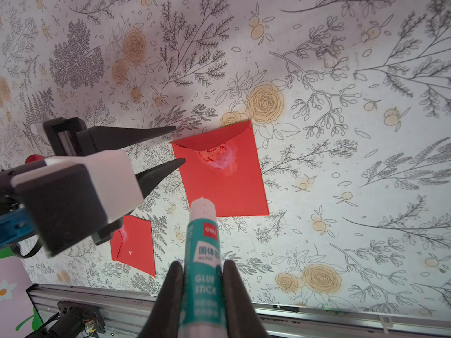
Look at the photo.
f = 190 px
> the red envelope, width
Best guess: 4.2 inches.
> Estimate, in the real 3D scene, the distance from the glue stick near [202, 233] to the red envelope near [223, 182].
Just about 6.2 inches.
> How far away does the glue stick sit from the point where this was shot?
Close to 3.5 inches.
> Work out how far the red envelope is from the camera's viewpoint.
9.5 inches from the camera.
